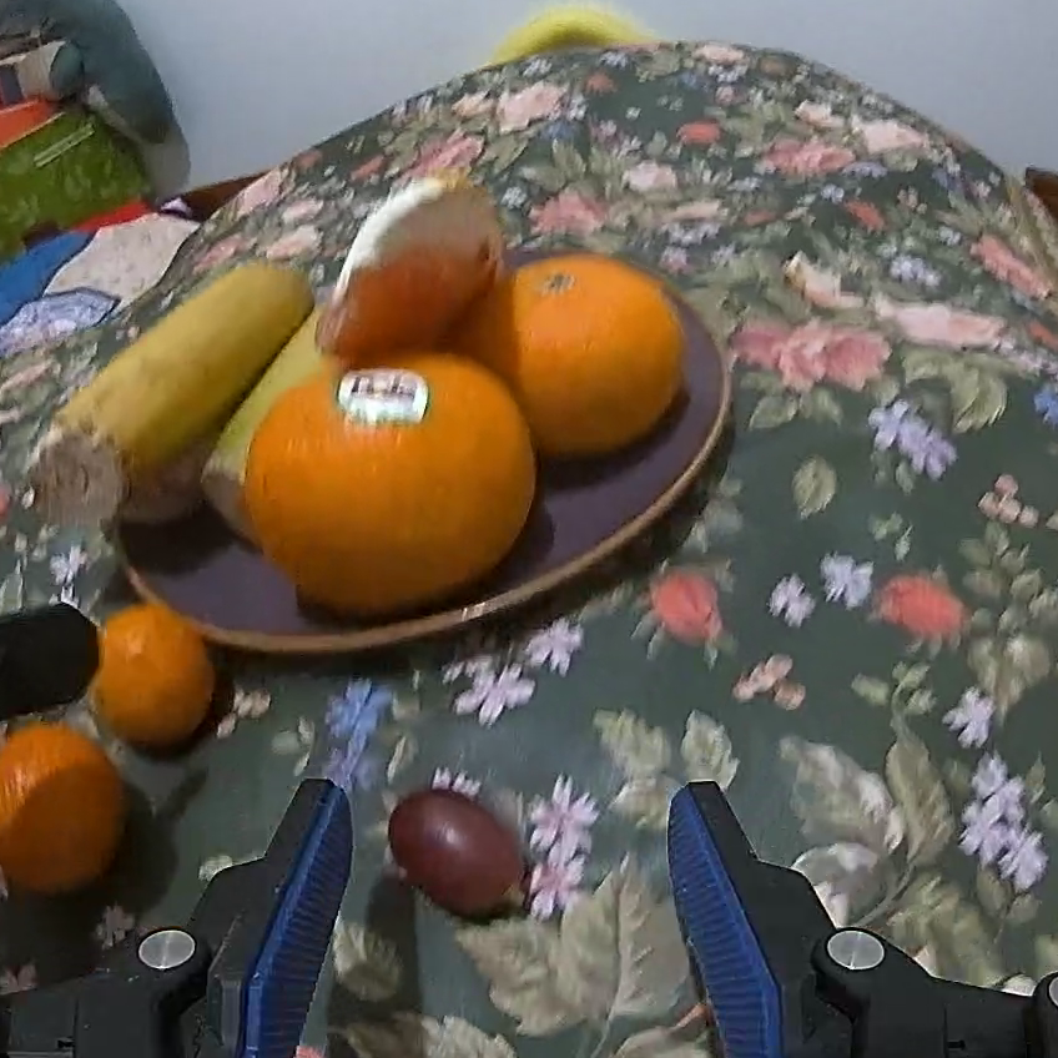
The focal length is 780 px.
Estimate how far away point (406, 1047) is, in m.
0.120
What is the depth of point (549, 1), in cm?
104.5
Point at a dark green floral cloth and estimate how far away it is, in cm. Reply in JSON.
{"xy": [973, 640], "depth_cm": 16.1}
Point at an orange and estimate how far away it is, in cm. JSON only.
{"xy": [384, 483], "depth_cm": 14.8}
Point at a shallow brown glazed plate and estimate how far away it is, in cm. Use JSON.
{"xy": [599, 505], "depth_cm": 18.4}
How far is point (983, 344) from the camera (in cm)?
23.8
